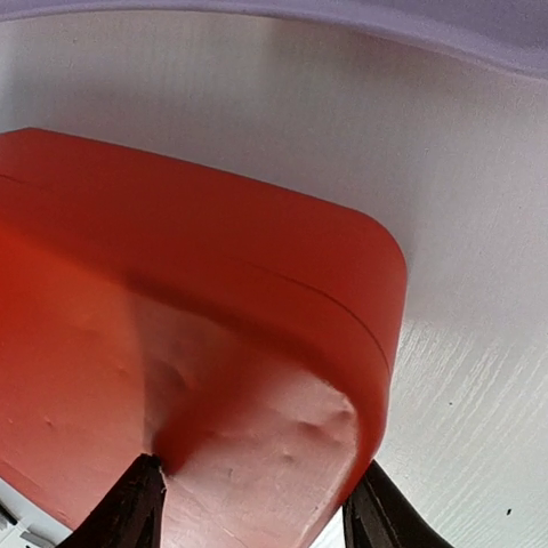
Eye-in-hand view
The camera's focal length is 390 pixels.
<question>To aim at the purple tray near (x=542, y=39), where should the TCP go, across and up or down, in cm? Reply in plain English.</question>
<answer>To center the purple tray near (x=542, y=39) on the tool axis, the gripper moves 7.3 cm right and 11.1 cm up.</answer>
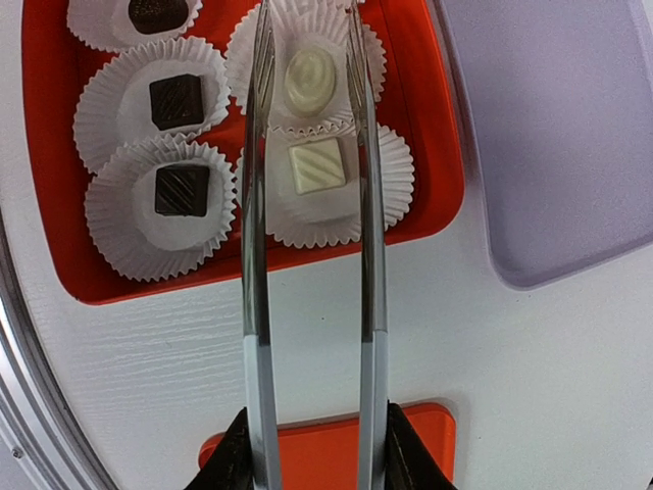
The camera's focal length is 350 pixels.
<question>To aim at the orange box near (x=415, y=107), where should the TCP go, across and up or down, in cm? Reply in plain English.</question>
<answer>To center the orange box near (x=415, y=107) on the tool axis, the gripper moves 5.0 cm right and 7.8 cm up.</answer>
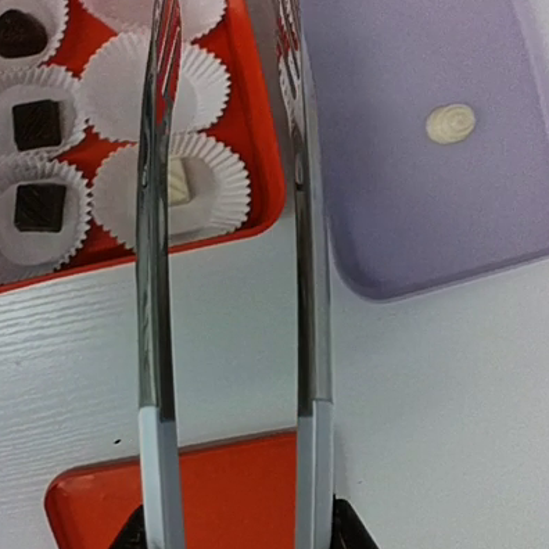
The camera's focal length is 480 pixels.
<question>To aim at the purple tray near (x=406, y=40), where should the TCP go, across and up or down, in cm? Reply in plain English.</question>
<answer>To center the purple tray near (x=406, y=40) on the tool axis, the gripper moves 11.8 cm right and 11.2 cm up.</answer>
